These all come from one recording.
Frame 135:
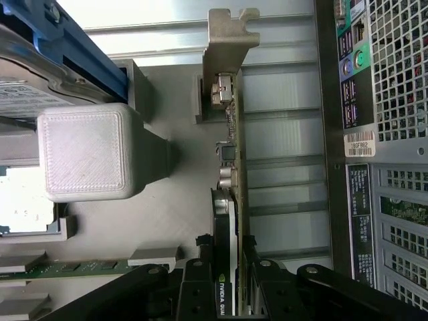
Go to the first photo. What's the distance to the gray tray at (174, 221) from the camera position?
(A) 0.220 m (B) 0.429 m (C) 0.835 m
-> (A)
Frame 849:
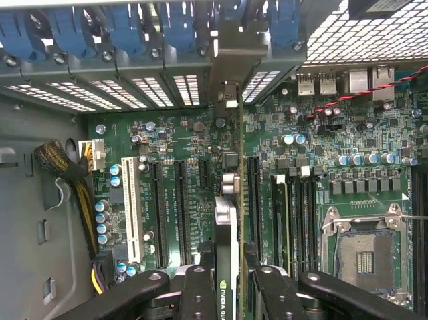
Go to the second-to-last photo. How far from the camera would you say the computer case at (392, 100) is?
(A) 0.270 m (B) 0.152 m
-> (B)
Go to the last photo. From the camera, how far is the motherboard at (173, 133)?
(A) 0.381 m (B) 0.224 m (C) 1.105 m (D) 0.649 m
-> (B)
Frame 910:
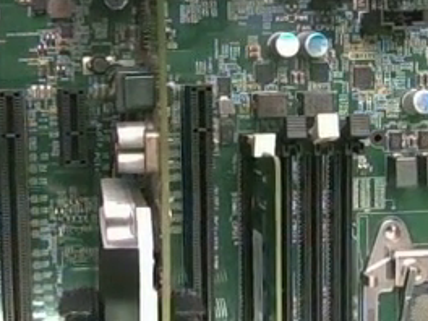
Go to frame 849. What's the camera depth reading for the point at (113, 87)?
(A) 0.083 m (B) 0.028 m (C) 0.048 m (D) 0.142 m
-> (D)
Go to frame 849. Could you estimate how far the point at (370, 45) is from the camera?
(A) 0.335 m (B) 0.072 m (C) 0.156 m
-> (C)
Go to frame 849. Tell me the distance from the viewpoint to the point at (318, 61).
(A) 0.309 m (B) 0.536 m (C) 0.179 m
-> (C)
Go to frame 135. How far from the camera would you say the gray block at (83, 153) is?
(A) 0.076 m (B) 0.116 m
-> (A)
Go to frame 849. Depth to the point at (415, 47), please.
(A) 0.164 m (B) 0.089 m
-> (A)
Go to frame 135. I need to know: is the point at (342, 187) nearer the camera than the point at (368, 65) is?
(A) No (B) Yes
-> (A)
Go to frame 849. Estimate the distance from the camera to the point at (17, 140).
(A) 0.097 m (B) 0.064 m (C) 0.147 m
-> (C)
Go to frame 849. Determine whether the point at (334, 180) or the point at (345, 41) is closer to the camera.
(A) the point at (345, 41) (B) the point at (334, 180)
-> (A)
